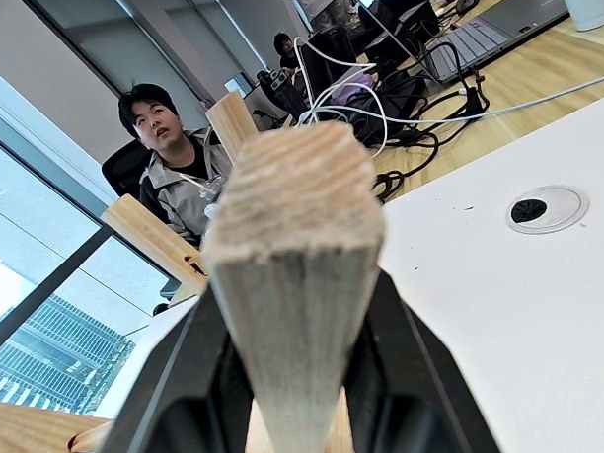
What's the depth of the spot at pixel (435, 72) in this frame?
65.6cm
How far does the camera sit from the spot at pixel (154, 153)?
119.5cm
From the camera, how far is the spot at pixel (307, 417)?
8.0cm
Give me the range from the camera to the spot at pixel (531, 356).
18.6cm
Pick the farther one: the spot at pixel (394, 113) or the spot at pixel (539, 404).
The spot at pixel (394, 113)
How far from the camera would you say the spot at pixel (286, 185) is?
6.1cm
